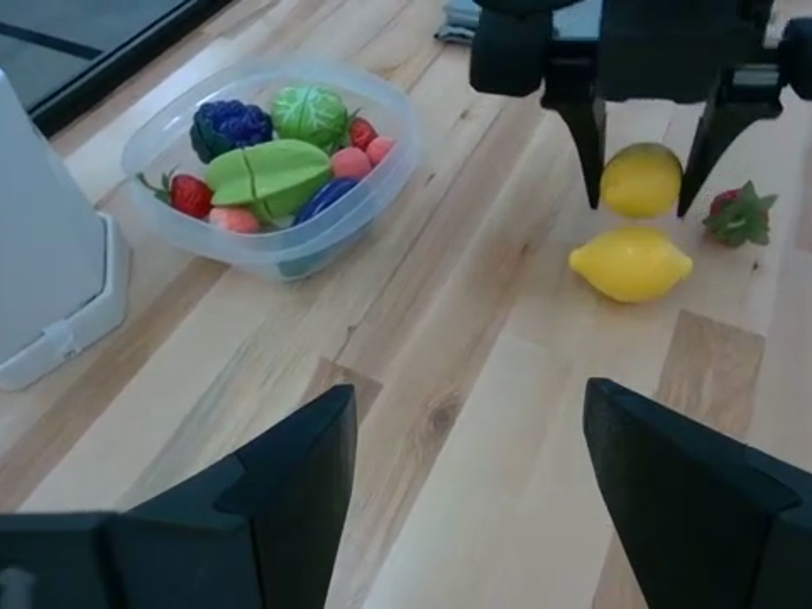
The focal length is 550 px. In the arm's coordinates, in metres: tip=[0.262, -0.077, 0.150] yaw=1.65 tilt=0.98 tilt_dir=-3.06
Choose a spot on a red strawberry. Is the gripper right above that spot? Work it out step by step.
Red strawberry: at (741, 213)
Going straight down, the gripper lands at: (441, 573)
Offset right in the image ≈ 0.184 m
Offset up in the image ≈ 0.190 m
Image right, in the arm's axes = (cos(yaw), sin(yaw)) = (cos(1.65), sin(1.65)) = (-0.079, 0.997)
Image up, in the arm's axes = (-sin(yaw), cos(yaw)) = (-0.997, -0.079)
Move = offset right · image right + offset up · image up = 0.184 · (-0.079, 0.997) + 0.190 · (-0.997, -0.079) = (-0.204, 0.168) m
Target = tip + move = (0.262, -0.077) + (-0.204, 0.168) = (0.058, 0.091) m
Distance to move = √((-0.204)² + 0.168²) = 0.264 m
Lined up (within 0.02 m)? 0.264 ≥ 0.02, so no
